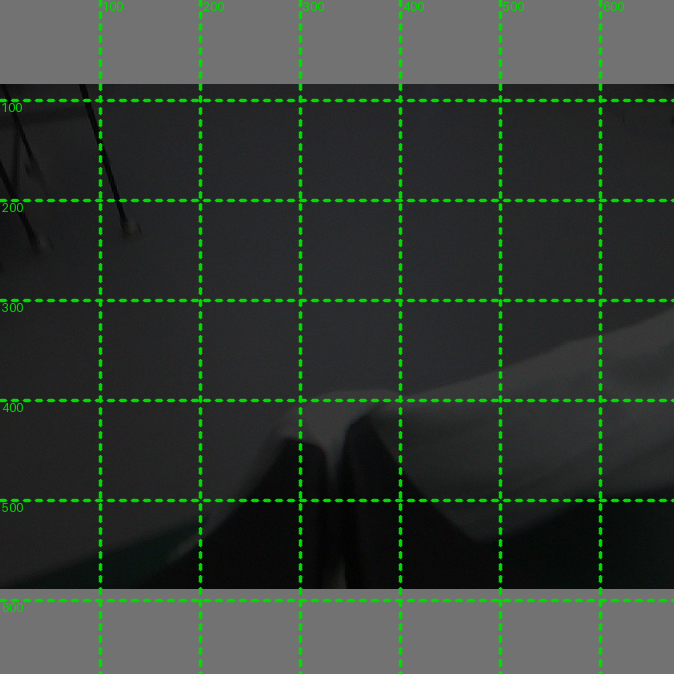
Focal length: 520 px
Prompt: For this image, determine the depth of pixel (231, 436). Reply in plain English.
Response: Pixel (231, 436) sits about 48.9 cm away.

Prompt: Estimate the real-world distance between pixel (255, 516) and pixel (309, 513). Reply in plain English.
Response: Around 0.8 cm.

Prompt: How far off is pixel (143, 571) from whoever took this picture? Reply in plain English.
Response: 38.9 cm, roughly.

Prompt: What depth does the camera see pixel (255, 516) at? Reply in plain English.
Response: Maybe 7.5 cm.

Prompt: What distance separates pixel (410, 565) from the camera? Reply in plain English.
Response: 6.3 cm from the camera.

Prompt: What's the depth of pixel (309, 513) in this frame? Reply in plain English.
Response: Maybe 7.7 cm.

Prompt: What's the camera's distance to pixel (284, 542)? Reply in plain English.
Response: Around 6.8 cm.

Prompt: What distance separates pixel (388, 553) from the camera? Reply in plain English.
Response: Somewhere near 6.5 cm.

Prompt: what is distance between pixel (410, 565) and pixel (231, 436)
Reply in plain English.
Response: 44.8 cm

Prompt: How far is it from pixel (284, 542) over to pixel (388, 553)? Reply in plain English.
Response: Looks like 1.3 cm.

